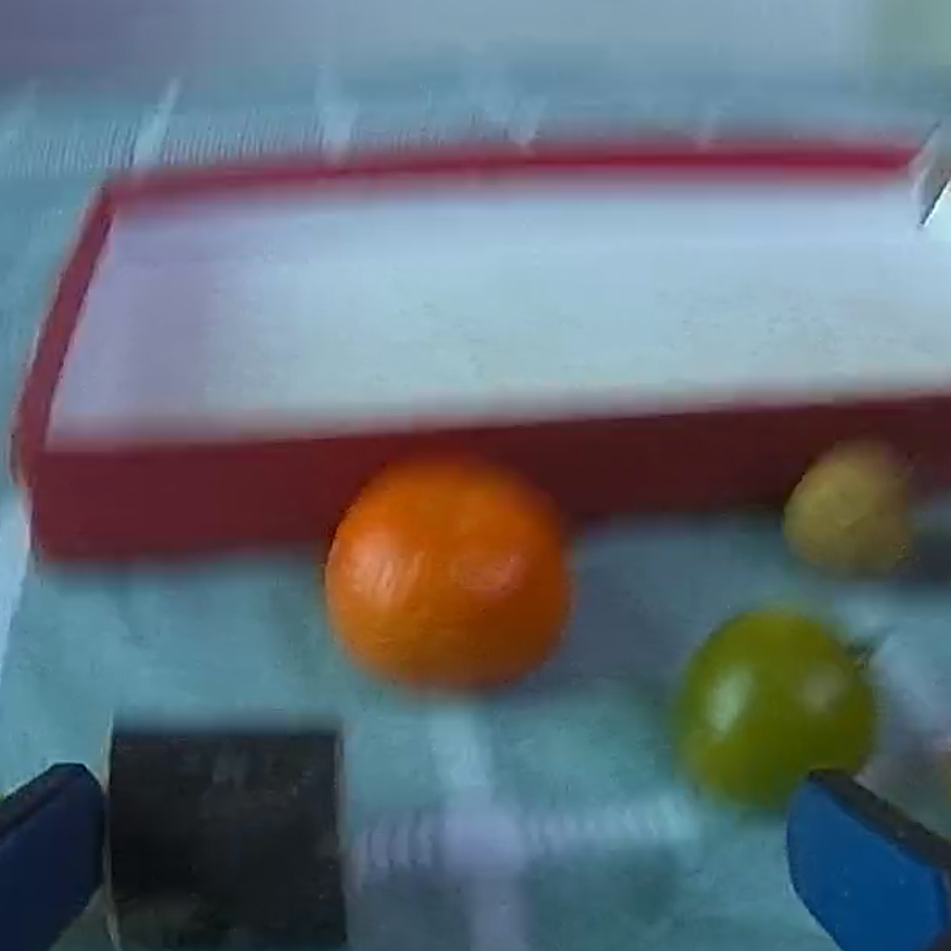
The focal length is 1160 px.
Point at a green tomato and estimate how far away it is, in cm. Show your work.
Pixel: (774, 698)
Edges: (677, 747), (862, 663)
Span in pixels = √((862 − 677)² + (747 − 663)²) = 203 px
Physical span ≈ 3.2 cm
Distance = focal length × physical span ÷ span in pixels = 1160 × 3.2 ÷ 203 = 18.3 cm
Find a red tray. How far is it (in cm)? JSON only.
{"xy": [644, 328], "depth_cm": 33.7}
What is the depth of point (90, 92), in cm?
62.9
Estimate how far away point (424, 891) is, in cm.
16.9
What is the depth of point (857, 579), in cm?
22.7
